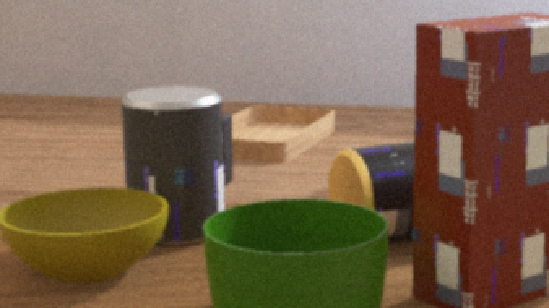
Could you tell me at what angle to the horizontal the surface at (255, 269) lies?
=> 88°.
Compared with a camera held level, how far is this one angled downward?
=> 14°.
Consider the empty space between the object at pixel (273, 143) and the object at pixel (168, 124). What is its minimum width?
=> 19.5 cm.
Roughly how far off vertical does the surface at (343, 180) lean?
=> 0°.
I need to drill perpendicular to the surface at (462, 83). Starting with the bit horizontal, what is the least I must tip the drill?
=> 0°.
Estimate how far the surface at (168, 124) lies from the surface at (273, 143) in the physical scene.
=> 27.7 cm.
